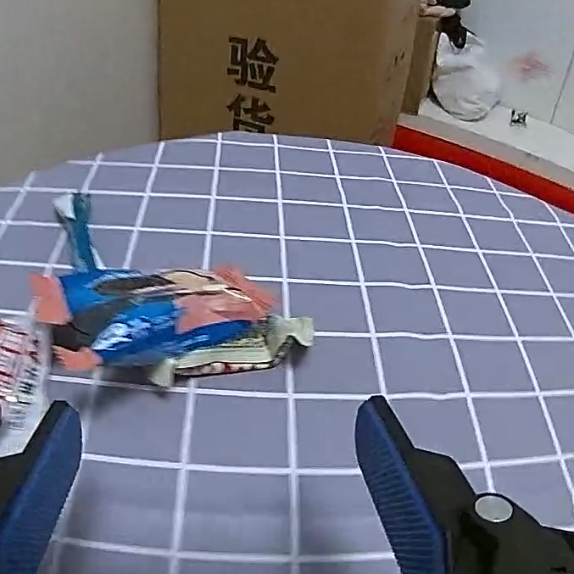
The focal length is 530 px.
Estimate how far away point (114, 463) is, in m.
0.174
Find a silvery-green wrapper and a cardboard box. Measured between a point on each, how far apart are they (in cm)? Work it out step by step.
Silvery-green wrapper: at (269, 342), depth ≈ 20.7 cm
Cardboard box: at (288, 24), depth ≈ 82.9 cm
Offset across the image ≈ 47.2 cm
Depth offset = 82.9 − 20.7 = 62.2 cm
Straight-line distance = √(offset across the image² + depth offset²) = √(47.2² + 62.2²) = 78.1 cm
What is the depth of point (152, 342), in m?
0.176
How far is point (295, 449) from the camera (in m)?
0.180
